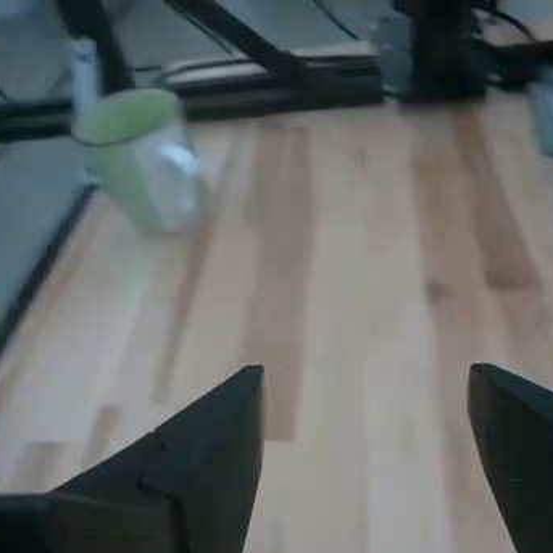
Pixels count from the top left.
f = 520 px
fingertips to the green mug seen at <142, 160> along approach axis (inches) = 12
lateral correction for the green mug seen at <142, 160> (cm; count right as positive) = -14
